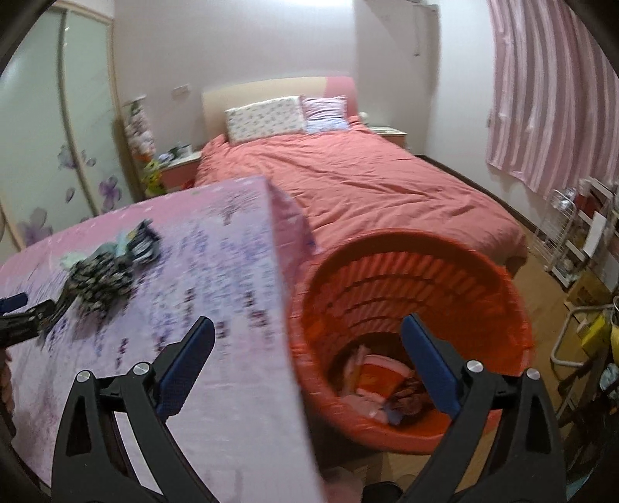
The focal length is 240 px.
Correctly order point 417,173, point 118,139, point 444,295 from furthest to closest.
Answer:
point 118,139
point 417,173
point 444,295

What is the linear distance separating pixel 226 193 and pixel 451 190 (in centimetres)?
103.0

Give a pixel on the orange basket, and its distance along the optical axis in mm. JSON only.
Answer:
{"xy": [410, 294], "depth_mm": 362}

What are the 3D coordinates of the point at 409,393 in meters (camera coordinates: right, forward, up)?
(0.171, 0.331, -0.241)

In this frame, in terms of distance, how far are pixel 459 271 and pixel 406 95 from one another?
9.291ft

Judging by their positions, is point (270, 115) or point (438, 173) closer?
point (438, 173)

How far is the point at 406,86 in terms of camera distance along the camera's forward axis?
213.5cm

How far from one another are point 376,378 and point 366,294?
16.0 cm

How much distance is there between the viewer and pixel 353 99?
2038 mm

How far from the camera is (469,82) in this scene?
1631mm

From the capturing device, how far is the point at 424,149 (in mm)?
2713

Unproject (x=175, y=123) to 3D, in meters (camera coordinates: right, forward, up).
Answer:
(-1.273, 1.790, 1.230)

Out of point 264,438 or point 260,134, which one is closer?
point 264,438

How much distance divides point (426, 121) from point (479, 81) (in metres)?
1.005

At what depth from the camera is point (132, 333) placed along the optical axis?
0.189 meters

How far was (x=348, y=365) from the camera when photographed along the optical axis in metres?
0.401

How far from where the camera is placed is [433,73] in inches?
80.18

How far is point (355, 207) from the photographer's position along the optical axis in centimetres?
88.6
